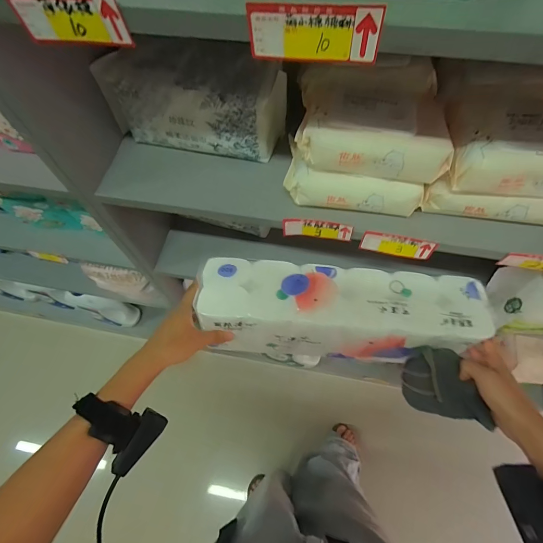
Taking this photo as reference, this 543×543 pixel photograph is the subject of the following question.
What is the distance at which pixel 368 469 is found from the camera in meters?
1.29

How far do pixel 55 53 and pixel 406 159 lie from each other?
1.343 feet

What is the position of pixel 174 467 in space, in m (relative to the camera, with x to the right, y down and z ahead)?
(-0.373, 0.757, 1.301)

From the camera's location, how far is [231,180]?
0.62 metres

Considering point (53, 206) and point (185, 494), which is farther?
point (185, 494)

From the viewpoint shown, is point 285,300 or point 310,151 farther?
point 285,300

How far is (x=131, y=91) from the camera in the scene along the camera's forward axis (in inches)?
16.65

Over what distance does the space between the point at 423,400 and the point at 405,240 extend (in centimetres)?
22.4

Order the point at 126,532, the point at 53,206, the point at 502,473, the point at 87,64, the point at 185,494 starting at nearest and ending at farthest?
the point at 502,473
the point at 87,64
the point at 53,206
the point at 126,532
the point at 185,494

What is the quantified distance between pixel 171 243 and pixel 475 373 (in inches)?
22.79

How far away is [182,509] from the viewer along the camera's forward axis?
1.27m

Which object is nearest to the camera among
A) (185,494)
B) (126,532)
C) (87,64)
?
(87,64)

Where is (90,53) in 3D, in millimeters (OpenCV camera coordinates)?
(-227, -272, 422)

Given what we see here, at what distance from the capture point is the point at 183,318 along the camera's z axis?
1.408ft

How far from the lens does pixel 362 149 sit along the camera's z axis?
13.90 inches

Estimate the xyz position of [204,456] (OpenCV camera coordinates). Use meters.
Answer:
(-0.276, 0.758, 1.381)

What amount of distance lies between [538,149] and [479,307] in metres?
0.21

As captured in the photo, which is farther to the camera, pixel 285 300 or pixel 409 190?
pixel 285 300

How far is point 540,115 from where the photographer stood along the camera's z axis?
0.35 metres

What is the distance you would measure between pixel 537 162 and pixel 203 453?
1.46 meters

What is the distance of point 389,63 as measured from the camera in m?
0.41

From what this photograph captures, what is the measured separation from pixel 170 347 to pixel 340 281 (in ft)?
0.77

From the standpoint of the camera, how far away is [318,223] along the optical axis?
1.406 ft
